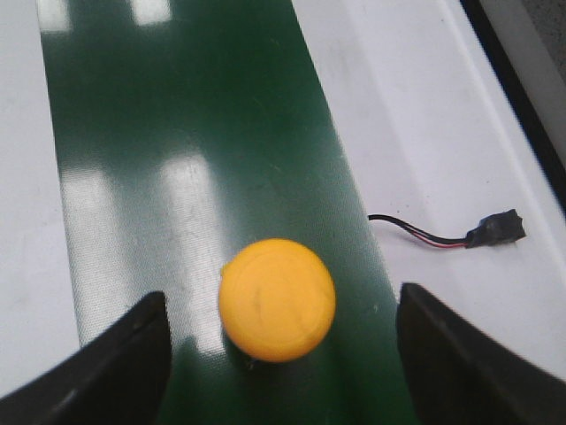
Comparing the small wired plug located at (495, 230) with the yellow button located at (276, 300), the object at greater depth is the small wired plug.
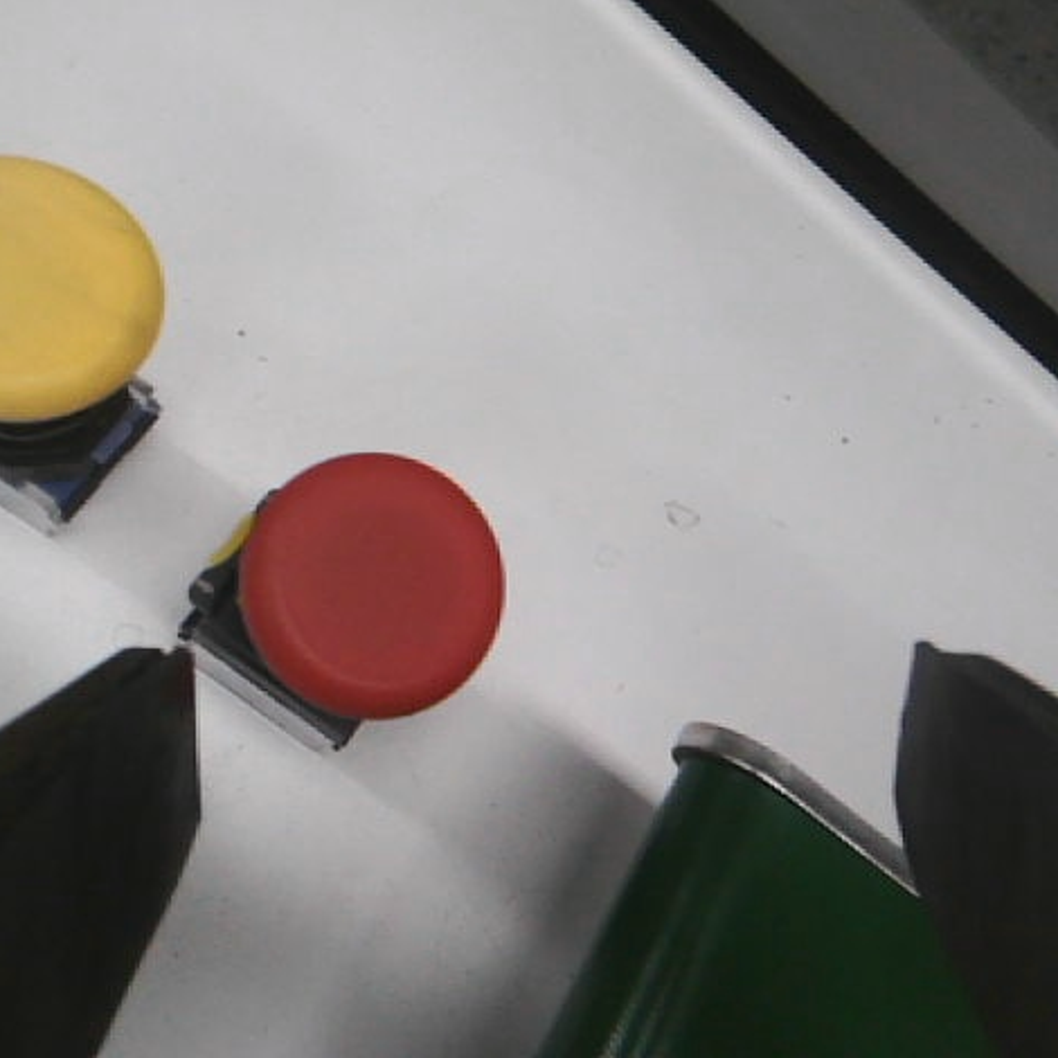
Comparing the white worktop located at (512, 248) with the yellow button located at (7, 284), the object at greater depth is the white worktop.
